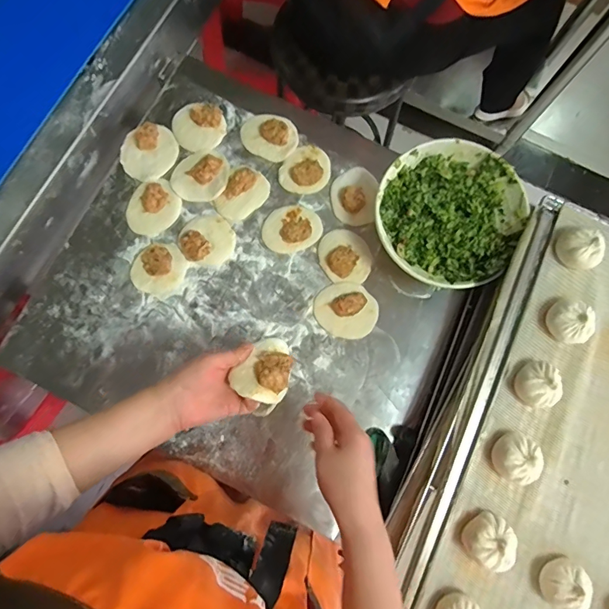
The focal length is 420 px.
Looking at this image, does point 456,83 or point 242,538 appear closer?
point 242,538

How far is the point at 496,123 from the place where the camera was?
4.547 ft

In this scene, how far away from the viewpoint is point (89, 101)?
0.665 metres

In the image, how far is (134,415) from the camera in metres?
0.447

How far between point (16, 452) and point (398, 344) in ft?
1.678

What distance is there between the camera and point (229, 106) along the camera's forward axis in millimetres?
717

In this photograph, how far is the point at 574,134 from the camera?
5.236ft

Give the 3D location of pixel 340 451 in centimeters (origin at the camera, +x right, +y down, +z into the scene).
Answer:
(3.7, 15.1, 42.8)

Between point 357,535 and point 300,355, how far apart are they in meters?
0.306

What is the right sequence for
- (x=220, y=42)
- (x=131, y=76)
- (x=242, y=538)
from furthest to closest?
1. (x=220, y=42)
2. (x=131, y=76)
3. (x=242, y=538)

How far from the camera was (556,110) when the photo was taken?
1613 mm

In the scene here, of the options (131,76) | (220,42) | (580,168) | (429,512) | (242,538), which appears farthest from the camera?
(580,168)

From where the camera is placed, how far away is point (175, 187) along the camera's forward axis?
68.6 cm

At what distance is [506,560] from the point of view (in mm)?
472

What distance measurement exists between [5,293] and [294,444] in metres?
0.529

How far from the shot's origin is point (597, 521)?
52.8cm

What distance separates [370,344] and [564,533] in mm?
343

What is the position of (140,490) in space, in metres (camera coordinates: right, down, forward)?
(-0.219, 0.248, 0.555)

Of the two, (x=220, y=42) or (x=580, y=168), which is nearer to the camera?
(x=220, y=42)

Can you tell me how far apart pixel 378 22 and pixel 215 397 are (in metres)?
0.721

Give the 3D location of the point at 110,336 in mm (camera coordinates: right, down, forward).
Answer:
(-304, 51, 650)

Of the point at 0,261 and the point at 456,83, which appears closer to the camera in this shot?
the point at 0,261

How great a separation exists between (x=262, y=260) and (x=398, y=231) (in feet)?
0.726
